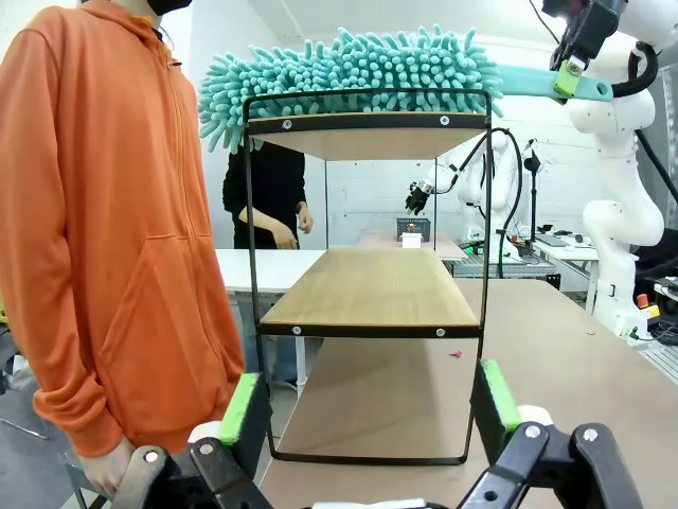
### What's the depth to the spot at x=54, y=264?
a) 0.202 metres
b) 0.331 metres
b)

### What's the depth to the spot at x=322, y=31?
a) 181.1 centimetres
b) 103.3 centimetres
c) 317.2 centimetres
c)

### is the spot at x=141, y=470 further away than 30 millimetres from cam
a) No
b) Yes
b)

